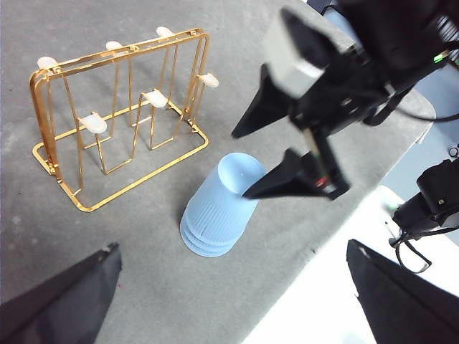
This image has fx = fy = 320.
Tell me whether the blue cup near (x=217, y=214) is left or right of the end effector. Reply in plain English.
Horizontally, the blue cup near (x=217, y=214) is offset from the gripper to the left.
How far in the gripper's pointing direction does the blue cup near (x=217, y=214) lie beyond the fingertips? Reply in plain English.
The fingertips would draw even with the blue cup near (x=217, y=214) after a forward move of 9.0 in.
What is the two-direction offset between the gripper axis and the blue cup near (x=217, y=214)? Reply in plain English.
Aligning the claw with the blue cup near (x=217, y=214) in the end effector's frame takes 0.8 in to the left and 4.2 in down.
